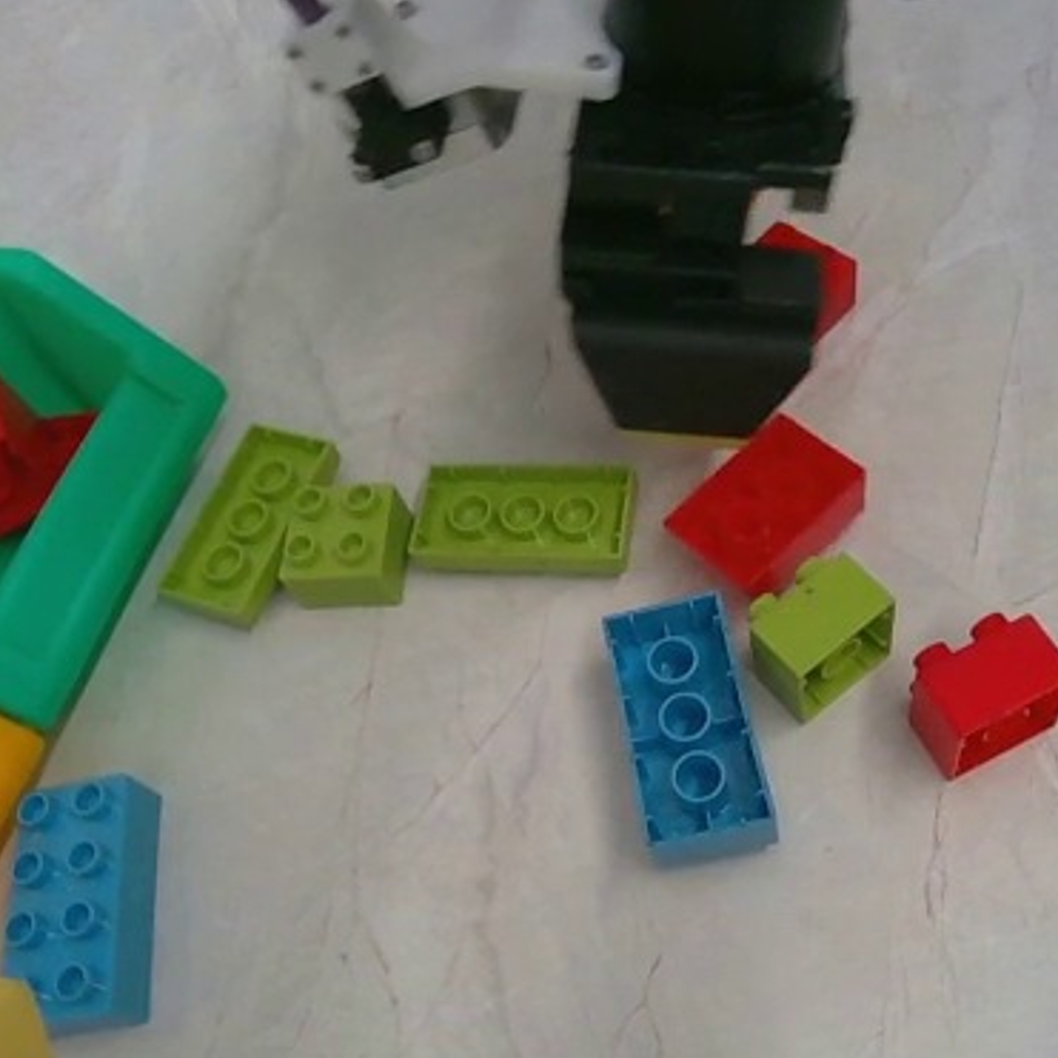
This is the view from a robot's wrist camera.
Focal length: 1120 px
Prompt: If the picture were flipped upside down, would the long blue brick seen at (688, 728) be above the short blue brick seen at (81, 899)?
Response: No.

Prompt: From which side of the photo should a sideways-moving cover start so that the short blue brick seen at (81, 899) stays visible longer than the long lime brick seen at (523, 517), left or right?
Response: Right.

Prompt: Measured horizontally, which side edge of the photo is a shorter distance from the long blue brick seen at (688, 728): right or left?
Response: Right.

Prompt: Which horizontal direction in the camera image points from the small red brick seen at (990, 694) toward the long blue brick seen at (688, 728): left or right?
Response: Left.

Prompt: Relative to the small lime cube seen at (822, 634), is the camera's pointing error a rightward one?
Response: No.

